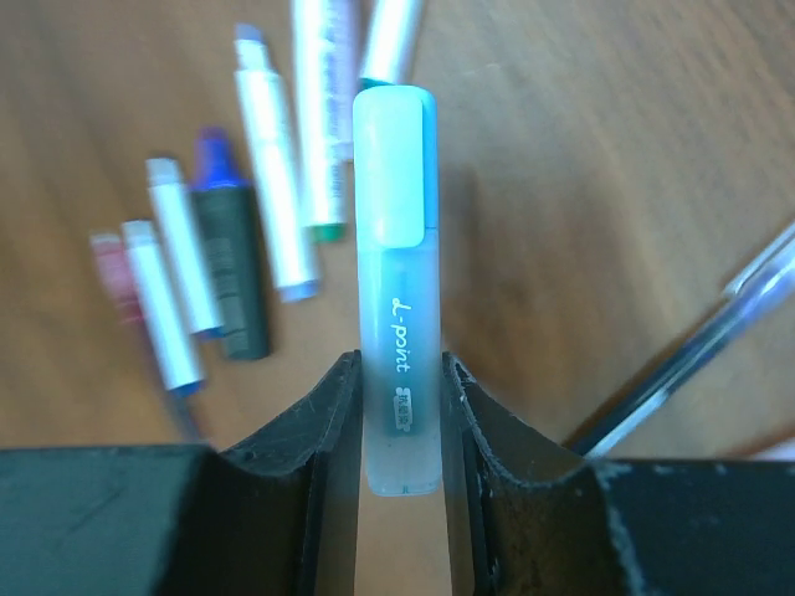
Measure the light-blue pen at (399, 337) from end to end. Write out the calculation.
Actual size ≈ 11.5 cm
Opposite edges: (393, 86), (404, 494)
Apparent size = sqrt((404 - 393)^2 + (494 - 86)^2) = 408 px
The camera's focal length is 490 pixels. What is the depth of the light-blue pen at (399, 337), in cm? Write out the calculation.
Depth = focal length * actual size / apparent size = 490 * 11.5 / 408 = 13.8 cm
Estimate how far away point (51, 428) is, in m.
0.263
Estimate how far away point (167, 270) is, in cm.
22.7
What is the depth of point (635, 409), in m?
0.170
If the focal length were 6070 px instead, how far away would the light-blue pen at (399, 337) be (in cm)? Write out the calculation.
Depth = focal length * actual size / apparent size = 6070 * 11.5 / 408 = 171.1 cm
